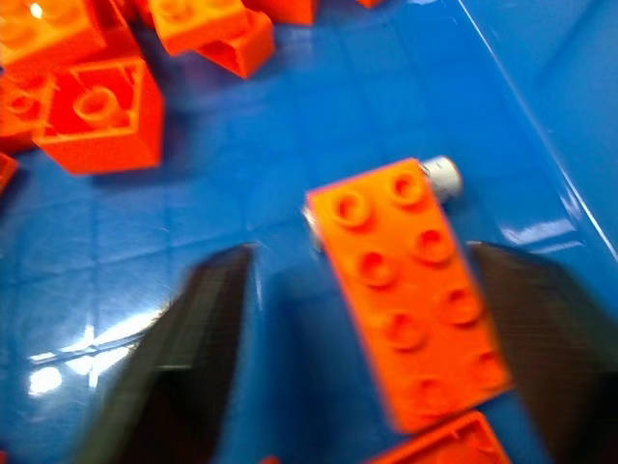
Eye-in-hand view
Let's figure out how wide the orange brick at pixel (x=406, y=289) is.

3.1 cm

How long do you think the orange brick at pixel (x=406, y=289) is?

6.2 cm

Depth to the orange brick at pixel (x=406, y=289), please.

9.3 cm

